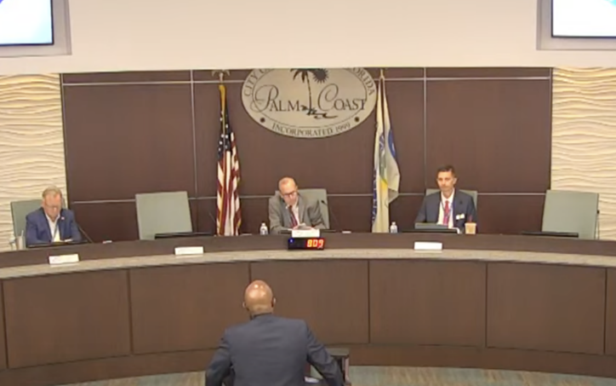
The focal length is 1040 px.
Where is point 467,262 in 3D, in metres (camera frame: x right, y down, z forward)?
(1.29, 0.56, 8.38)

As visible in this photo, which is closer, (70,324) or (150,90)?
(70,324)

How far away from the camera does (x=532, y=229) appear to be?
1110 centimetres

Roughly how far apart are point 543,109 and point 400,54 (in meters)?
1.90

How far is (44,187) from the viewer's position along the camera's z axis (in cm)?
1109

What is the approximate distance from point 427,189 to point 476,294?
2.62m

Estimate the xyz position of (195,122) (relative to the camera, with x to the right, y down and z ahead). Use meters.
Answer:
(-1.18, -0.74, 11.06)

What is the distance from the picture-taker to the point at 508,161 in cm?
1101

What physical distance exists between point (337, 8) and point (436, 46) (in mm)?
1004

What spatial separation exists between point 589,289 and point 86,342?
4023mm

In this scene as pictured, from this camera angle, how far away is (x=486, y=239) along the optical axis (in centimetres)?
858

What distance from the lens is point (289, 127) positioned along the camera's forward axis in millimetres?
11076

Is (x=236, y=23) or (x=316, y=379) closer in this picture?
(x=316, y=379)

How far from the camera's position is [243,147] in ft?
36.4

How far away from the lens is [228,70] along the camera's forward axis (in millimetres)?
10876

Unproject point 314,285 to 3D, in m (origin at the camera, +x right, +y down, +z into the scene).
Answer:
(0.05, 0.75, 8.54)

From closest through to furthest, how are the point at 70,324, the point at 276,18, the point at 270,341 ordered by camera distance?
the point at 270,341
the point at 70,324
the point at 276,18

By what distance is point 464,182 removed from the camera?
11070 millimetres

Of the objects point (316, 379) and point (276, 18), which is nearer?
point (316, 379)

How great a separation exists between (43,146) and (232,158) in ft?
6.50

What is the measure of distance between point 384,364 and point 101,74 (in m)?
4.46

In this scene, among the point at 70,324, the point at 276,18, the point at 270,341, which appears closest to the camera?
the point at 270,341

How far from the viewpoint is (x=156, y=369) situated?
28.1 feet
